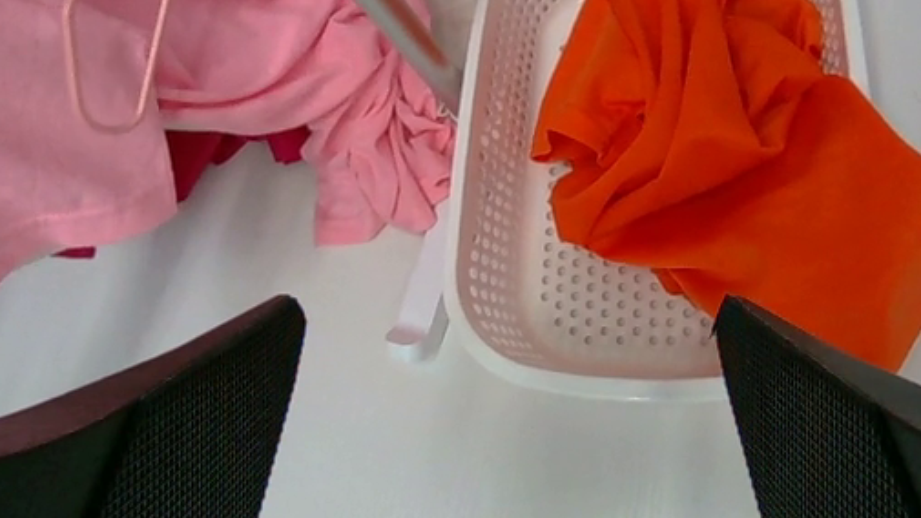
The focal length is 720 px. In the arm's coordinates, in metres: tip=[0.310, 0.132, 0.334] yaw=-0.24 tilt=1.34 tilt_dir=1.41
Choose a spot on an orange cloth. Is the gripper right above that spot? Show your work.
Orange cloth: pixel (737, 170)
Where the gripper would land: (695, 465)
Offset right in the picture ≈ 0.049 m
Offset up in the picture ≈ 0.144 m
Picture right, in the arm's axes = (cos(yaw), sin(yaw)) = (cos(-0.24), sin(-0.24)) = (0.971, -0.238)
Picture up, in the arm's axes = (-sin(yaw), cos(yaw)) = (0.238, 0.971)
Move = offset right × picture right + offset up × picture up = 0.049 × (0.971, -0.238) + 0.144 × (0.238, 0.971) = (0.082, 0.128) m
New position = tip + move = (0.310, 0.132) + (0.082, 0.128) = (0.392, 0.260) m
Distance to move = √(0.082² + 0.128²) = 0.152 m
Lined up (within 0.02 m)? 0.152 ≥ 0.02, so no
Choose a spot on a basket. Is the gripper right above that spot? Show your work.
Basket: pixel (558, 320)
Where the gripper would land: (695, 465)
Offset right in the picture ≈ -0.079 m
Offset up in the picture ≈ 0.096 m
Picture right, in the arm's axes = (cos(yaw), sin(yaw)) = (cos(-0.24), sin(-0.24)) = (0.971, -0.238)
Picture up, in the arm's axes = (-sin(yaw), cos(yaw)) = (0.238, 0.971)
Move = offset right × picture right + offset up × picture up = -0.079 × (0.971, -0.238) + 0.096 × (0.238, 0.971) = (-0.054, 0.112) m
New position = tip + move = (0.310, 0.132) + (-0.054, 0.112) = (0.256, 0.244) m
Distance to move = √((-0.054)² + 0.112²) = 0.124 m
Lined up (within 0.02 m)? 0.124 ≥ 0.02, so no
